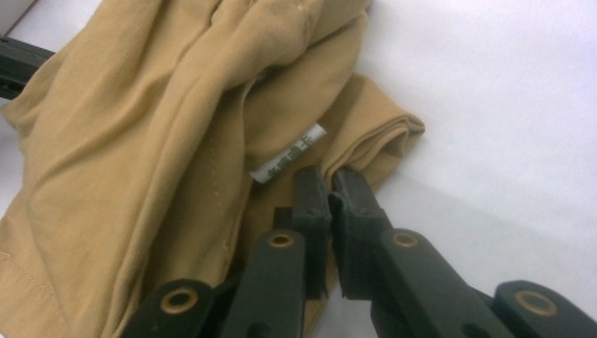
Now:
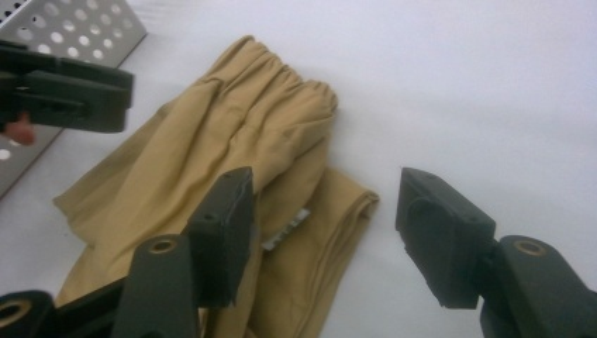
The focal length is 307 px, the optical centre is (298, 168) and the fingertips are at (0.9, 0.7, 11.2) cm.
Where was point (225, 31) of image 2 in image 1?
out of view
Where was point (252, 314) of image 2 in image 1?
[324, 117]
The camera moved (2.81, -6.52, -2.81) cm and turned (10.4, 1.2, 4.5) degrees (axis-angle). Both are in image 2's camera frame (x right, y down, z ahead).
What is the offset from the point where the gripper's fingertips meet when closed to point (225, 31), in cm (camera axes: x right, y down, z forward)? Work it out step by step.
In image 1: out of view, so can't triangulate
Estimated depth ≈ 29.1 cm
Right of the camera = (x − centre x) × depth ÷ focal length = (225 − 298) × 29.1 ÷ 307 = -6.9 cm
Down from the camera = (y − centre y) × depth ÷ focal length = (31 − 168) × 29.1 ÷ 307 = -13.0 cm
Offset = (right, down, depth) − fingertips = (-6.9, -13.0, 29.1) − (0.9, 0.7, 11.2) = (-7.8, -13.7, 17.9) cm
Between the fingers? no
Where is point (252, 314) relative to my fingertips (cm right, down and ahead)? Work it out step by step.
In image 1: (324, 117)
Lens distortion: small
Without the rotation = (324, 117) rotated by (-10.4, -1.2, -4.5) degrees = (315, 172)
Shift in y = 172 − 314 = -142 px
Pixels from centre = 172 − 168 = 4 px
Depth = (focal length × move down − pixels from centre × move ahead) ÷ shift = (307 × (-6.52) − 4 × (-2.81)) ÷ (-142) = (-2001.64 − (-11.24)) ÷ (-142) = -1990.4 ÷ (-142) = 14.0 cm
Right of the camera = (x − centre x) × depth ÷ focal length = (252 − 298) × 14.0 ÷ 307 = -2.1 cm
Down from the camera = (y − centre y) × depth ÷ focal length = (314 − 168) × 14.0 ÷ 307 = 6.7 cm
Offset = (right, down, depth) − fingertips = (-2.1, 6.7, 14.0) − (0.9, 0.7, 11.2) = (-3.0, 6.0, 2.8) cm
Between the fingers? no
